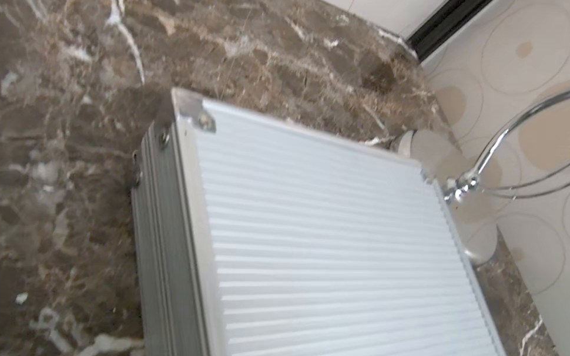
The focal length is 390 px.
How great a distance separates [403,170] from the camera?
0.274 metres

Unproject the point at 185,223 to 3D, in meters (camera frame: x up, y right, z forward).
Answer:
(-0.017, -0.039, 0.149)

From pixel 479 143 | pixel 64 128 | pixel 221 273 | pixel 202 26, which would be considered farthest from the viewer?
pixel 479 143

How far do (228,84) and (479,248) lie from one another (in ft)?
0.913

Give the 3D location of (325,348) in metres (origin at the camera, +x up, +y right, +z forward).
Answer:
(-0.067, 0.017, 0.160)

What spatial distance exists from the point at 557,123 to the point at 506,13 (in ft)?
0.523

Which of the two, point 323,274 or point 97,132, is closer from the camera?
point 323,274

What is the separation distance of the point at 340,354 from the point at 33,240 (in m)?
0.144

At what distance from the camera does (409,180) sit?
0.273 metres

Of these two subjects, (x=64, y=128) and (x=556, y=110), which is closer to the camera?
(x=64, y=128)

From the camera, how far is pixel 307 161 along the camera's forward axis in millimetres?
214

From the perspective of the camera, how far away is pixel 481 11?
2.024 feet

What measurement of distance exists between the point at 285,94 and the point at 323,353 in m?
0.235

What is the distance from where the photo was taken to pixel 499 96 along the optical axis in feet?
1.949

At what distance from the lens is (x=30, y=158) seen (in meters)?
0.185

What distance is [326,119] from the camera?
370 mm

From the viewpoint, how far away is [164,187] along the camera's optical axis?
169 millimetres

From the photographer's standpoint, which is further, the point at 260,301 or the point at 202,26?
the point at 202,26

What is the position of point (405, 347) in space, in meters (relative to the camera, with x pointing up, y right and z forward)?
(-0.079, 0.059, 0.191)

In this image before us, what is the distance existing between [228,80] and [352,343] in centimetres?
20.9

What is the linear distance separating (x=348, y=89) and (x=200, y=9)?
0.166m

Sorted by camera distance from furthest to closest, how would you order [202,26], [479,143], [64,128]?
[479,143] → [202,26] → [64,128]

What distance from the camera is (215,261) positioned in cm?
14.6
